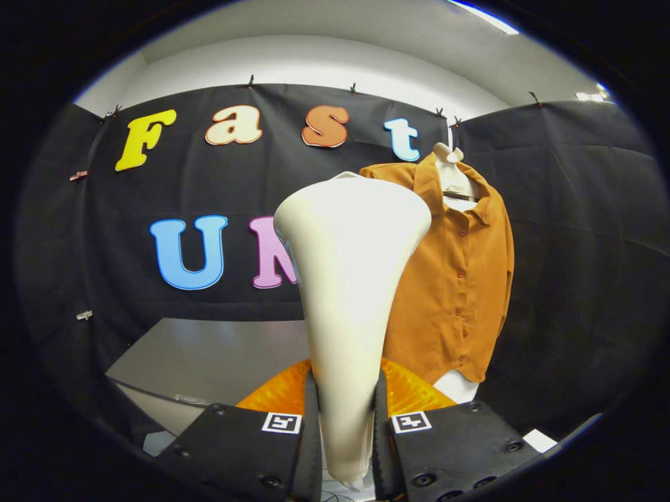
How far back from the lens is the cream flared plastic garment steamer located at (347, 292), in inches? 3.9
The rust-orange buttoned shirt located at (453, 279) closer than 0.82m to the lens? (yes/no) Yes
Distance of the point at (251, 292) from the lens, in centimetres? 85.7
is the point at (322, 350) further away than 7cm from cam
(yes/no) Yes
